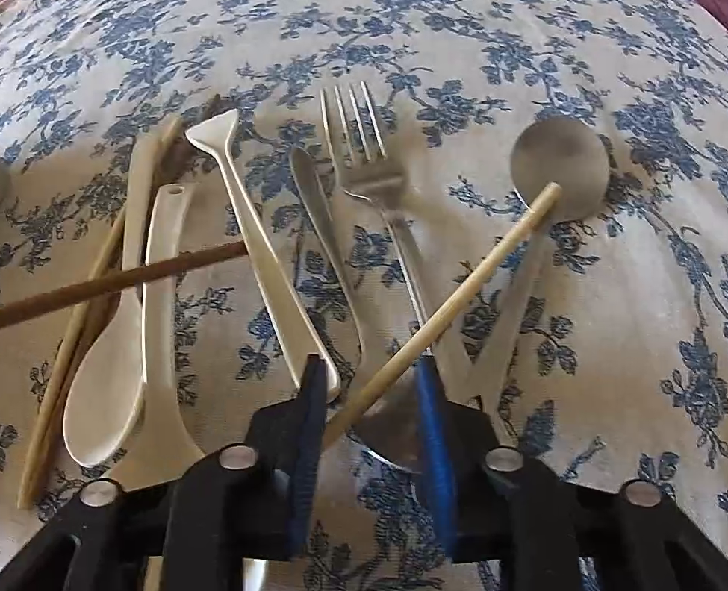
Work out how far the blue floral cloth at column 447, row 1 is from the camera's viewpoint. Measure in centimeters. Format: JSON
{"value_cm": 27.7}
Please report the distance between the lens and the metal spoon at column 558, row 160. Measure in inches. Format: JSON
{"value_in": 6.6}
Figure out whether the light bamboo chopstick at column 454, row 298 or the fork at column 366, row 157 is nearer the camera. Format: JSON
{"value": "light bamboo chopstick"}
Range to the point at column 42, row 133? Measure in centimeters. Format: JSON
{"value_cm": 22.4}
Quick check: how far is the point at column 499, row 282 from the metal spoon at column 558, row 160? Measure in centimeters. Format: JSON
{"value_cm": 6.0}
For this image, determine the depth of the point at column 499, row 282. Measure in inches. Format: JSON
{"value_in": 6.1}
